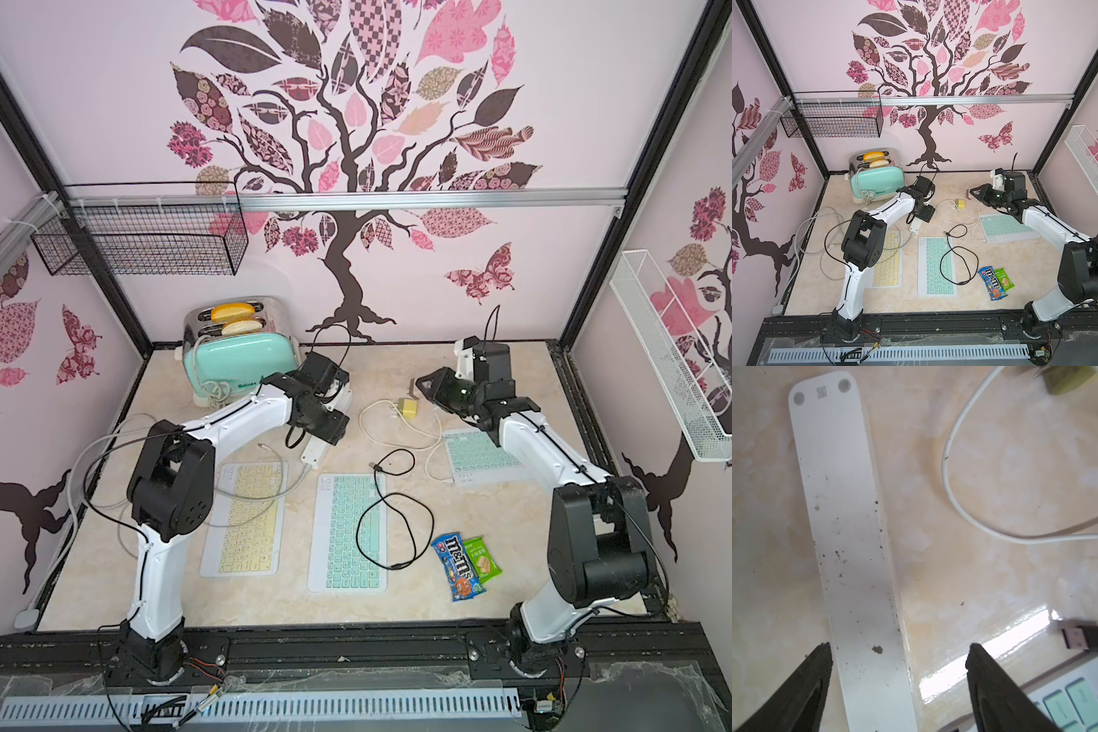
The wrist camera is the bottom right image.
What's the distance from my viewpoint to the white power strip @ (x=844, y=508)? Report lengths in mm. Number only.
116
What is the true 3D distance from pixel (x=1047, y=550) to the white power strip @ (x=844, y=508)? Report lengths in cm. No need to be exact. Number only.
14
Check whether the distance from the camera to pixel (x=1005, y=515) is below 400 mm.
Yes
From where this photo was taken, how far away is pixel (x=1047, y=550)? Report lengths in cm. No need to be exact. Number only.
15
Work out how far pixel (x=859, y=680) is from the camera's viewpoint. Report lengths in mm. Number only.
126
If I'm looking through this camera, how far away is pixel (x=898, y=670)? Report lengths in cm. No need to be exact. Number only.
13
